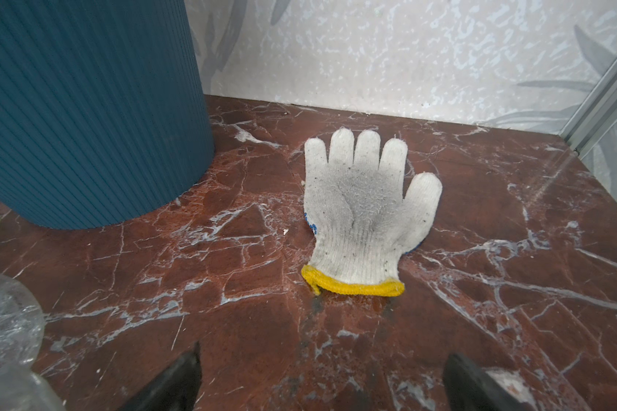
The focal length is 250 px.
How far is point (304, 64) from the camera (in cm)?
38.5
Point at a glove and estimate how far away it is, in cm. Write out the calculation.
Position in the image: (360, 206)
Opposite edges: (304, 210), (435, 214)
Size in pixels = √((435 - 304)² + (214 - 210)²) = 131 px
Real size ≈ 12.6 cm
Depth = focal length × real size / size in pixels = 250 × 12.6 / 131 = 24.0 cm
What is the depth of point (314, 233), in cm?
21.8
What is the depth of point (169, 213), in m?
0.237
